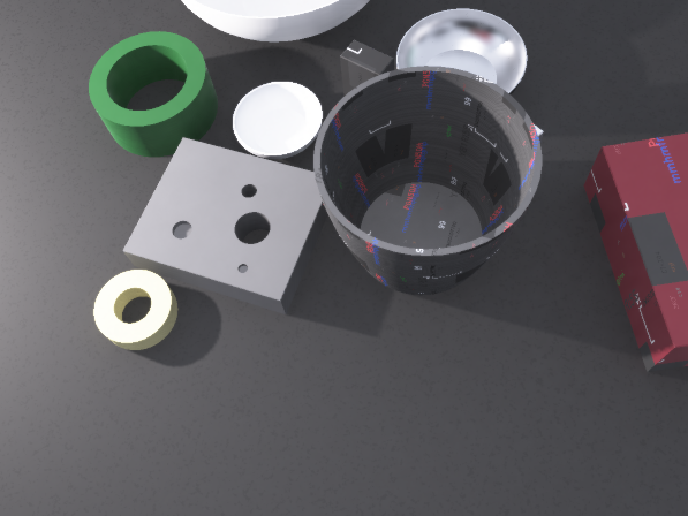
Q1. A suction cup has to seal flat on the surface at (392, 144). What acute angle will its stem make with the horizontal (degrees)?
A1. 13°

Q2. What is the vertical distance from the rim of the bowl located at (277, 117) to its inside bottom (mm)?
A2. 19 mm

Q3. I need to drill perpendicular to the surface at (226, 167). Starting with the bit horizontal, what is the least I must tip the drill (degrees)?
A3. 90°

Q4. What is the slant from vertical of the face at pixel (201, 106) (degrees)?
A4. 0°

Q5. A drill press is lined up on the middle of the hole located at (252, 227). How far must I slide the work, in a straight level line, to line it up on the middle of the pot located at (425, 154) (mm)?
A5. 139 mm

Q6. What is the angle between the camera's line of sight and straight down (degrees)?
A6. 26°

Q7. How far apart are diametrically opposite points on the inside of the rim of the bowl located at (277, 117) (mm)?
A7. 78 mm

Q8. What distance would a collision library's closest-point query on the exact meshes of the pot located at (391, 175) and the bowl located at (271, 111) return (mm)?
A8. 63 mm

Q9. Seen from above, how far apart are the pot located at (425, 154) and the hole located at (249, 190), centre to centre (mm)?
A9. 148 mm

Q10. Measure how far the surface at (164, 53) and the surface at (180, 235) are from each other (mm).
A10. 193 mm

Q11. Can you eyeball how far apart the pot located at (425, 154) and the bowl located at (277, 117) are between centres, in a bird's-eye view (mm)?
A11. 168 mm

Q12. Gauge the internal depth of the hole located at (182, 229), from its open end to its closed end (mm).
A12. 5 mm

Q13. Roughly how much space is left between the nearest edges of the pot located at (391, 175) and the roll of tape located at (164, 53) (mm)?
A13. 159 mm

